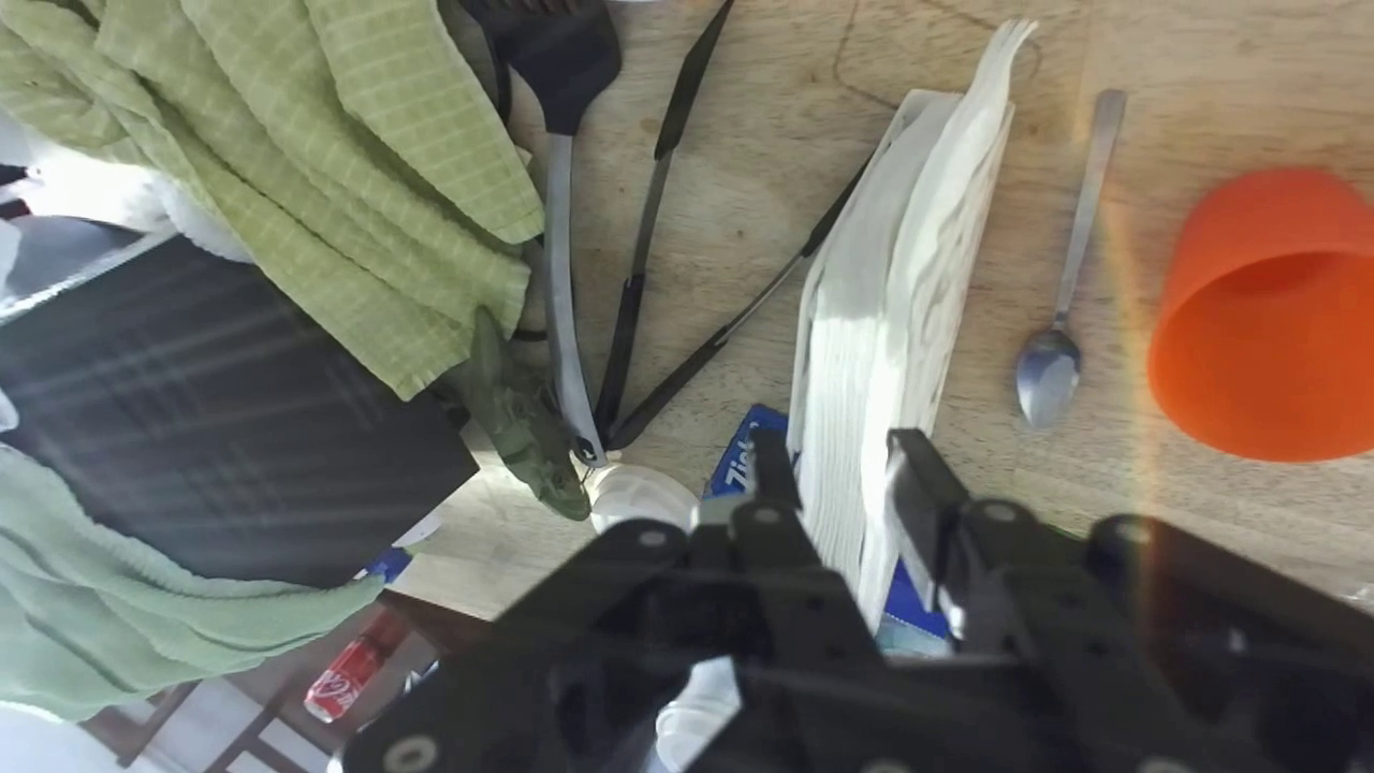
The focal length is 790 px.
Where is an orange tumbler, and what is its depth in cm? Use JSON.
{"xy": [1267, 221], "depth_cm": 24.0}
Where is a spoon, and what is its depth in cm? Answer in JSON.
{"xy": [1049, 367], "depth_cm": 35.0}
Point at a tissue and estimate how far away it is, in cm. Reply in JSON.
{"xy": [860, 353], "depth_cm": 19.2}
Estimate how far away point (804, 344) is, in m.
0.21
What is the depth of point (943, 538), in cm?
13.9
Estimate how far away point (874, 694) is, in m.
0.08
